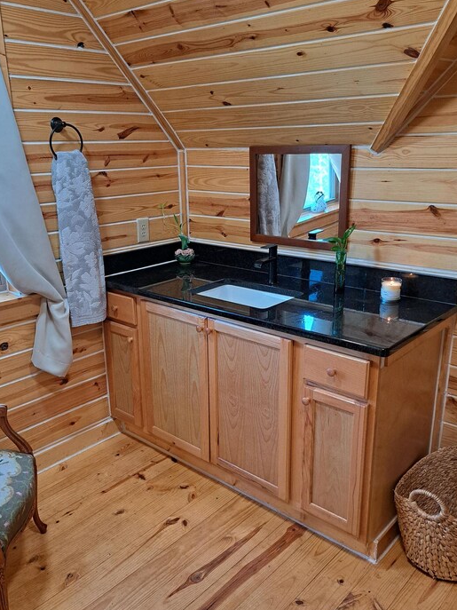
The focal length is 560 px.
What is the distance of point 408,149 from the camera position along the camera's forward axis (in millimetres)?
2171

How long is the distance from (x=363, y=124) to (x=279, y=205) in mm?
570

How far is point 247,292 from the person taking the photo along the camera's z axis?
266 cm

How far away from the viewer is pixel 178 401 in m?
2.52

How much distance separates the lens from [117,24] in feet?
7.54

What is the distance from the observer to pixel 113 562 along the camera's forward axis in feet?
6.75

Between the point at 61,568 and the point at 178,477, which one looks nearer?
the point at 61,568

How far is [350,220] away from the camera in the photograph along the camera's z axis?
7.84 feet

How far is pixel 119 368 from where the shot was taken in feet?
9.02

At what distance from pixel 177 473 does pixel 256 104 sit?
1.67m

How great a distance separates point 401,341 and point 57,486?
165 centimetres

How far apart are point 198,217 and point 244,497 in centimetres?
144

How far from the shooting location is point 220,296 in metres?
2.68

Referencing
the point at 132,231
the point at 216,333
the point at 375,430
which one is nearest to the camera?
the point at 375,430

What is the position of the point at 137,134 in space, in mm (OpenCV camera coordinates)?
(-442, -830, 2742)

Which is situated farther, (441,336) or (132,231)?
(132,231)

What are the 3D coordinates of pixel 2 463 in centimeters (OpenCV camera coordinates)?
(-79, 56, 194)

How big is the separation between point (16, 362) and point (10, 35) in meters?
1.32

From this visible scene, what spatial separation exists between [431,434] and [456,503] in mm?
306

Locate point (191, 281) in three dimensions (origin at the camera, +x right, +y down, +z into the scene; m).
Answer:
(-0.18, -0.11, 2.69)

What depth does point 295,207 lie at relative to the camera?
2.55 metres

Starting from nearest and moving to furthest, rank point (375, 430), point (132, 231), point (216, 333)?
1. point (375, 430)
2. point (216, 333)
3. point (132, 231)
